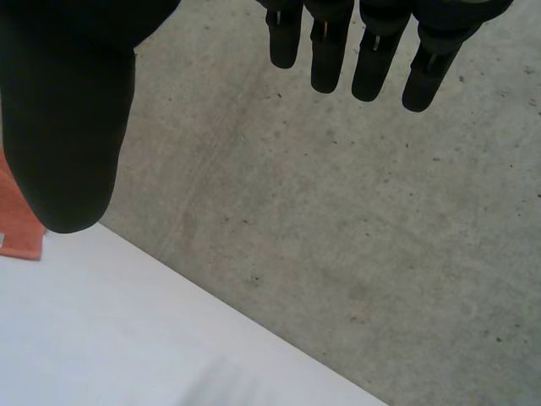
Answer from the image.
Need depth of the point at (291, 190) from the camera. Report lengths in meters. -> The depth is 0.665 m.
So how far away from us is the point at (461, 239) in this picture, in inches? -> It's 23.7 in away.
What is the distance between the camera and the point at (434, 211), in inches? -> Maybe 24.1 in.
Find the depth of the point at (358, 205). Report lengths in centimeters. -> It's 63.8 cm away.
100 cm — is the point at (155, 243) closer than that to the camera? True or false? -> true
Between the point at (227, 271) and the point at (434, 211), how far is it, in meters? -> I get 0.416 m.
